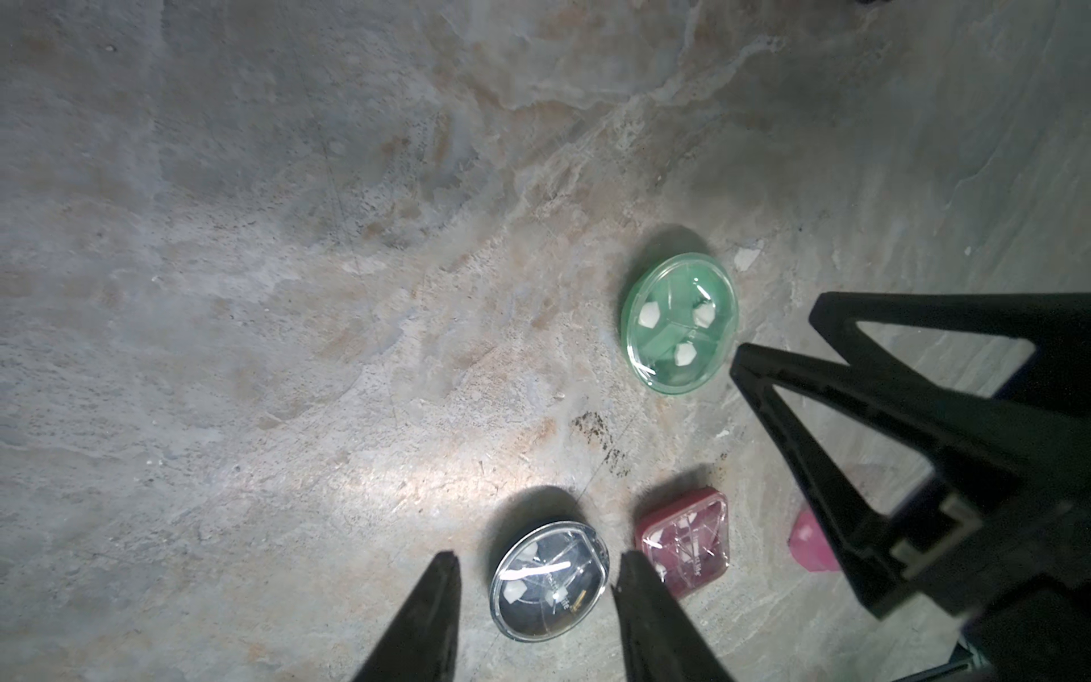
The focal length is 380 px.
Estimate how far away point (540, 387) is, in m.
0.218
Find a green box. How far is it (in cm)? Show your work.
Location: (678, 321)
Endpoints: (624, 353), (735, 297)
Apparent span = sqrt((735 - 624)**2 + (353 - 297)**2) = 124 px
Actual span ~ 8.0 cm
Depth = focal length * actual span / apparent span = 380 * 8.0 / 124 = 24.5 cm
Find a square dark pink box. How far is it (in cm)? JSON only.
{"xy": [685, 539], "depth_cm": 25.6}
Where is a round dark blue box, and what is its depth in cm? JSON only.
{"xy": [549, 581], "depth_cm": 23.2}
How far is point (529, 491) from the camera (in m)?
0.229
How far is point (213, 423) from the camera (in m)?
0.163
